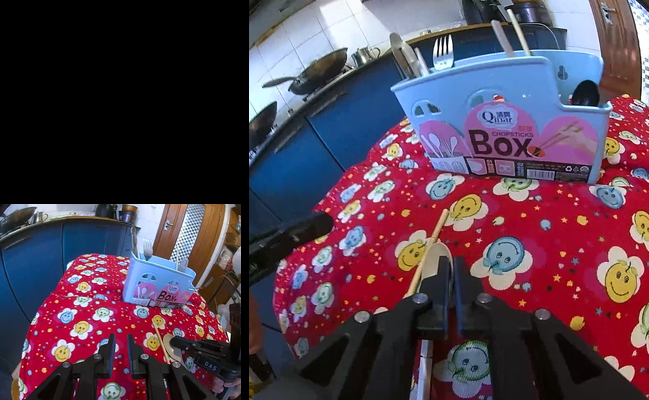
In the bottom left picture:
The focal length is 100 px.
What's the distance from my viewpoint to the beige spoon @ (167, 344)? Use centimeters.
About 17.1 centimeters
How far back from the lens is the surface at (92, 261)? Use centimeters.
About 39.3 centimeters
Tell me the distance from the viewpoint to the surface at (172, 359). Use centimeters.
About 15.0 centimeters
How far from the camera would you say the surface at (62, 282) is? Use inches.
About 10.0 inches
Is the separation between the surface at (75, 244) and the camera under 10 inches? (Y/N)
N
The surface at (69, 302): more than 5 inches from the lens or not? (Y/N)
Y
